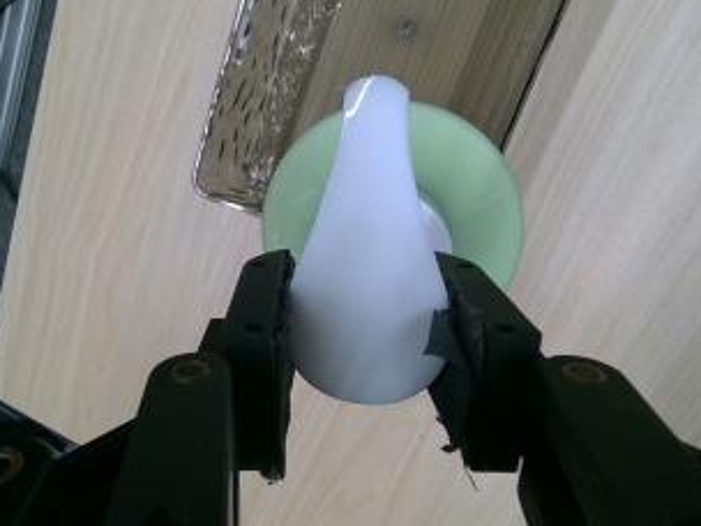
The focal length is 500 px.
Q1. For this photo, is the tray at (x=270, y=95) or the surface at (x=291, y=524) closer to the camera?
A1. The tray at (x=270, y=95)

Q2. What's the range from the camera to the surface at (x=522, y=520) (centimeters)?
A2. Approx. 38.1 cm

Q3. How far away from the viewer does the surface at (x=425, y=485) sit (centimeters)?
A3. Approx. 38.9 cm

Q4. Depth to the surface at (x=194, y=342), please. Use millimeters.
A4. Approx. 396 mm

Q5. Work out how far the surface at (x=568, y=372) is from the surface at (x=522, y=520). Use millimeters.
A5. Approx. 368 mm

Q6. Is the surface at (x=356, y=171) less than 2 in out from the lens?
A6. No

